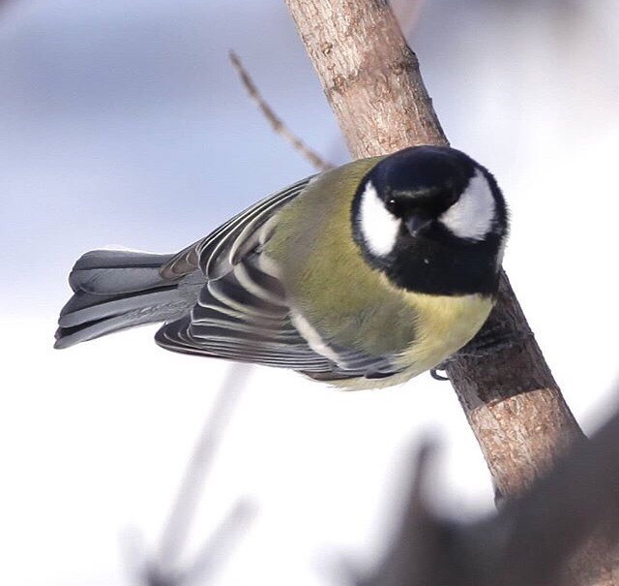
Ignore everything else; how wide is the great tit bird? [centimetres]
5.3 cm
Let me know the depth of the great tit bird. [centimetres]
36.2 cm
